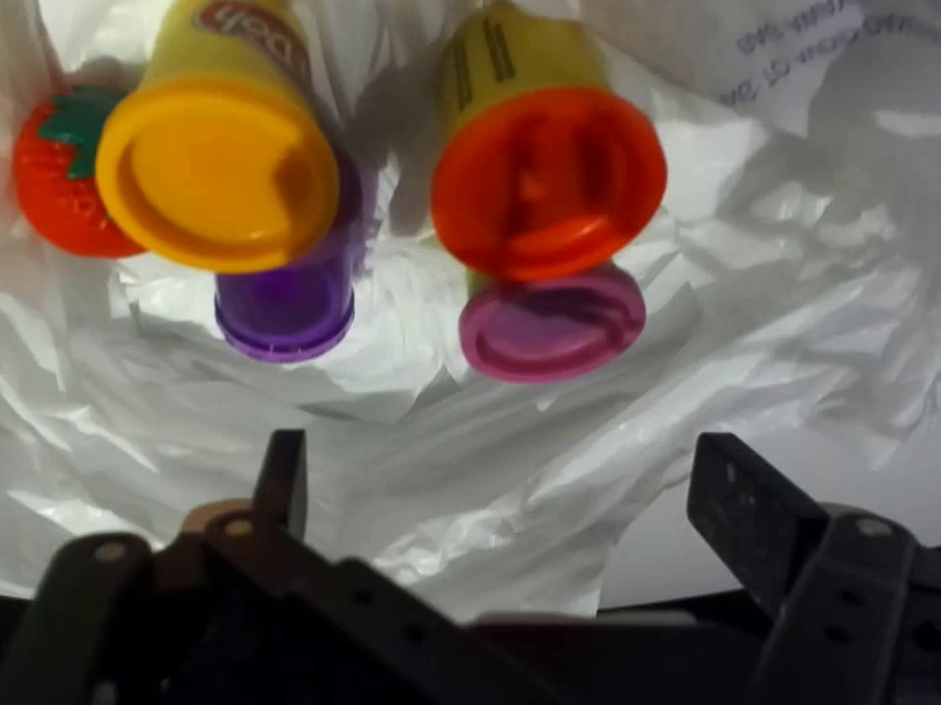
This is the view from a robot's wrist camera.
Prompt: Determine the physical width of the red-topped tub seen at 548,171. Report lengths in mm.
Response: approx. 45mm

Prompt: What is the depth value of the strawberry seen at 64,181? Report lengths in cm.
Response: approx. 17.6cm

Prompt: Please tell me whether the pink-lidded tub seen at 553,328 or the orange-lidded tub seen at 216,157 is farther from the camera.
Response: the pink-lidded tub

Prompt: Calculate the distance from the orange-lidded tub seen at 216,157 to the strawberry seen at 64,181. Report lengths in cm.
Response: approx. 4.9cm

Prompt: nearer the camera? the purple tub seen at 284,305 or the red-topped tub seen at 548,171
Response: the red-topped tub

